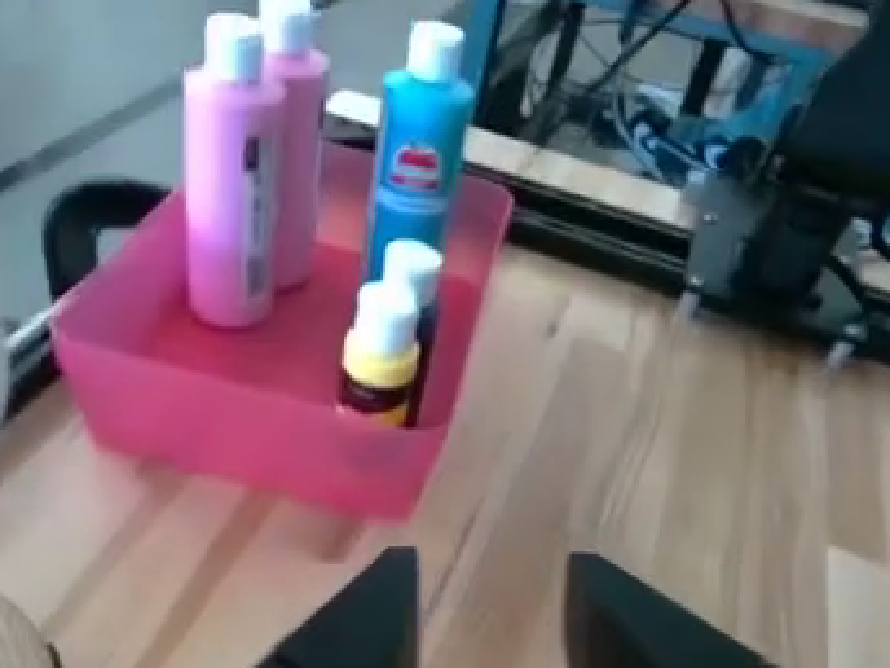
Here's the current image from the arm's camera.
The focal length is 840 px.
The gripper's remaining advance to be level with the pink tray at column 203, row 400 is 10.1 inches.
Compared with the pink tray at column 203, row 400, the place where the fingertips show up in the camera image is lower.
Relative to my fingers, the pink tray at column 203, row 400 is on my left.
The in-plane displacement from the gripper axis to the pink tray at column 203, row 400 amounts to 4.2 inches to the left and 1.8 inches down.
